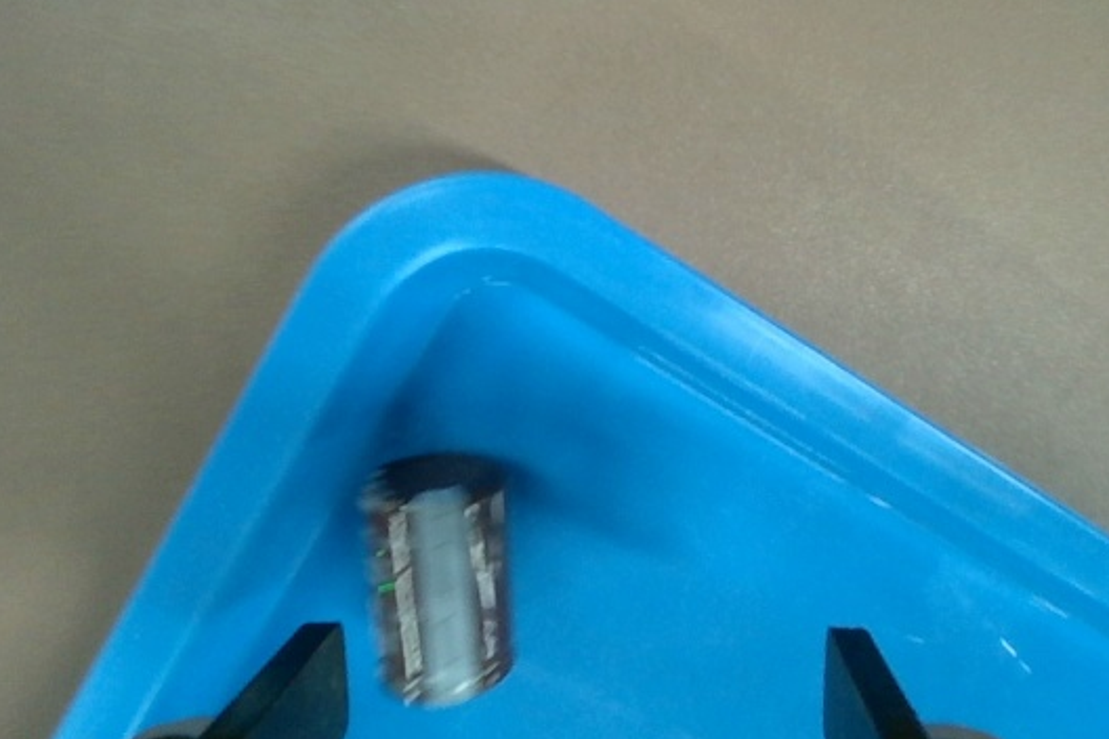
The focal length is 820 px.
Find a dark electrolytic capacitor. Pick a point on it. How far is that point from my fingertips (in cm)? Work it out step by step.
Where the fingertips would meet: at (585, 671), depth ≈ 16.4 cm
Dark electrolytic capacitor: at (431, 507), depth ≈ 15.2 cm
Ahead = object depth - fingertip depth = 15.2 - 16.4 = -1.2 cm
Right of the fingertips ≈ -2.8 cm
Down from the fingertips ≈ -3.5 cm
Total distance = √(ahead² + right² + down²) = √((-1.2)² + (-2.8)² + (-3.5)²) = 4.6 cm
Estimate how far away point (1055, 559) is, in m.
0.173
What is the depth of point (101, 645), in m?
0.190
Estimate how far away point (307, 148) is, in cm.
16.7
